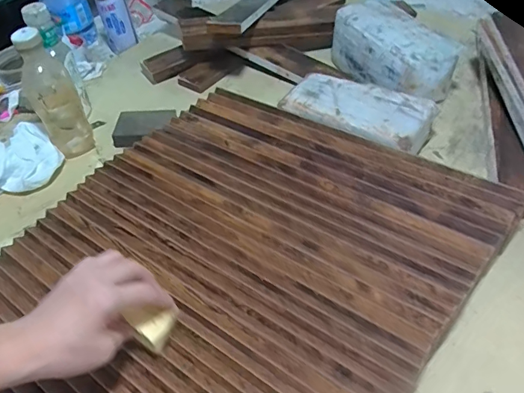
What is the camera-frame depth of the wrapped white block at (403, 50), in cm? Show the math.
Opposite edges: (333, 28), (457, 61)
Actual size across the line of sight ≈ 21.5 cm
Size in pixels = √((457 − 333)² + (61 − 28)²) = 128 px
Focal length ≈ 450 px
Distance from the camera = focal length × actual size ÷ size in pixels = 450 × 21.5 ÷ 128 = 75.6 cm
